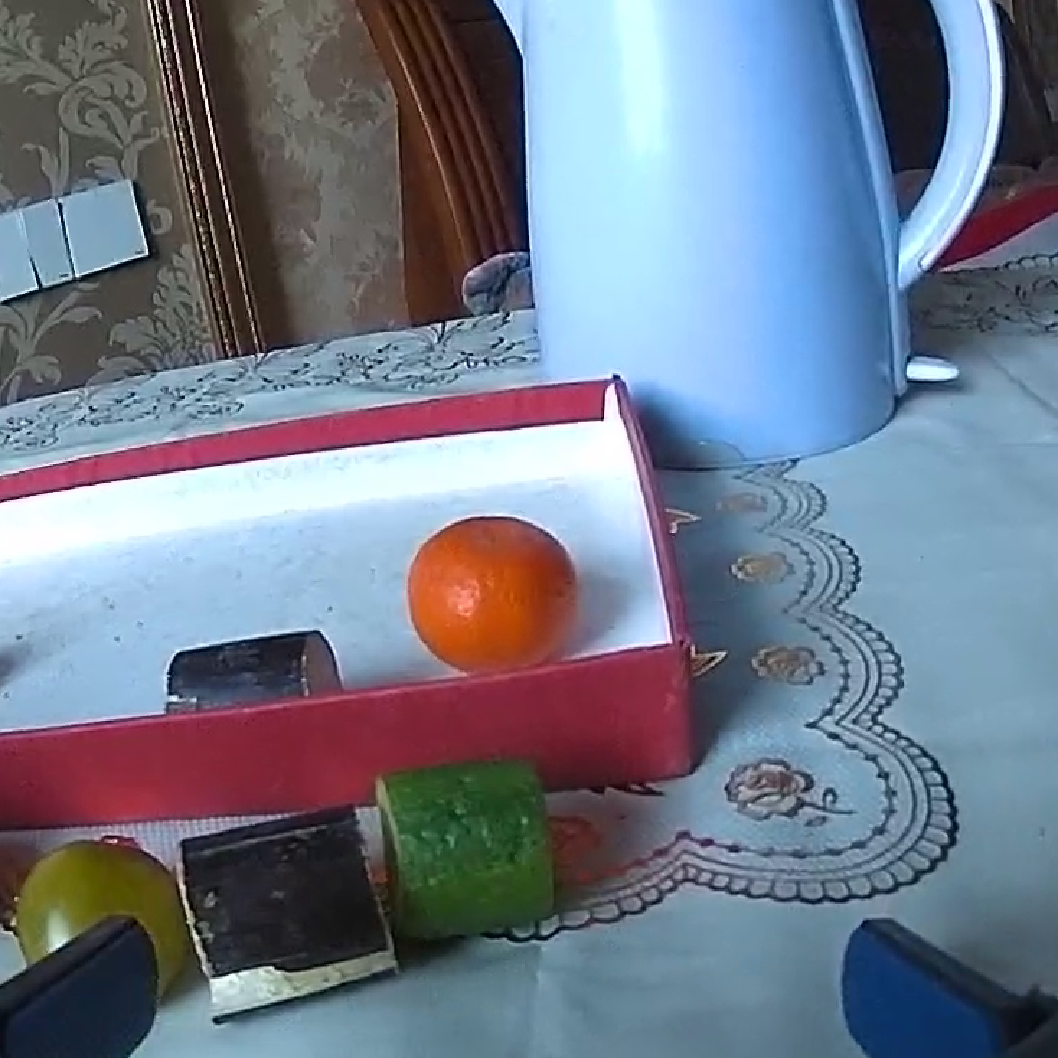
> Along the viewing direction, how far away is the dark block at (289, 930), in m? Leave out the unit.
0.175
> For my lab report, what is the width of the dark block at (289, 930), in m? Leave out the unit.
0.033
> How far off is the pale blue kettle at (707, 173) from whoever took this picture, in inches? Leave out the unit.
13.8
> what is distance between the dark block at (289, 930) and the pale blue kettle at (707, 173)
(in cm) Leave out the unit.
30.2
